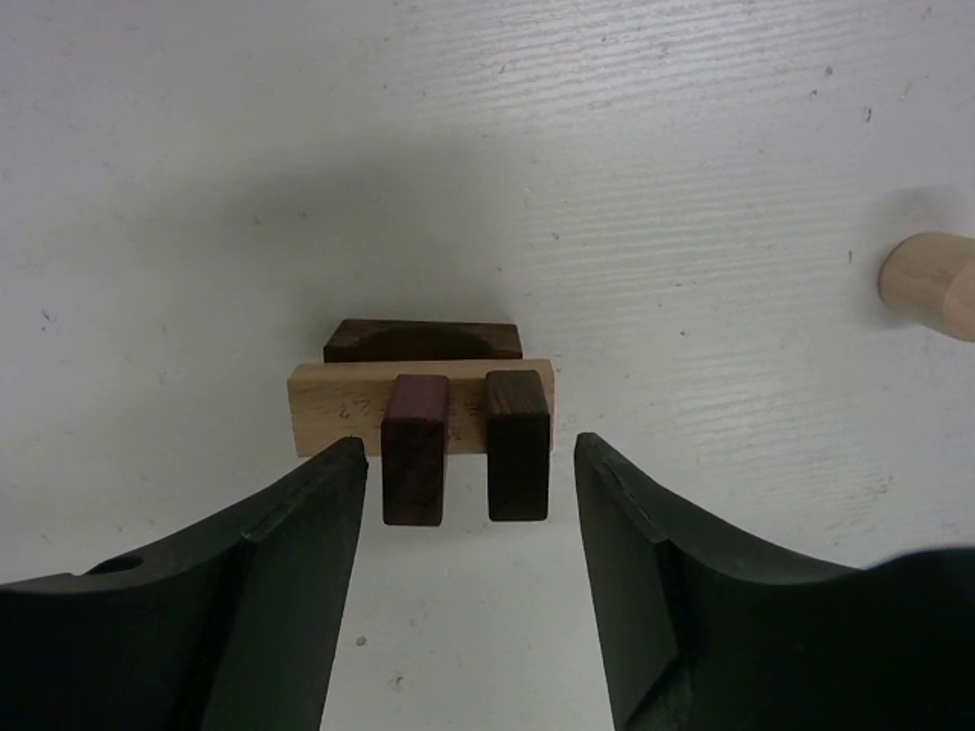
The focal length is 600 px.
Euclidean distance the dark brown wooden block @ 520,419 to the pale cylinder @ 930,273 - 5.5 in
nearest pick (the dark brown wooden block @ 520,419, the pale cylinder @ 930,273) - the dark brown wooden block
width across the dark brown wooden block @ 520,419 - 0.6 in
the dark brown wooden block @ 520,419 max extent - 1.5 in
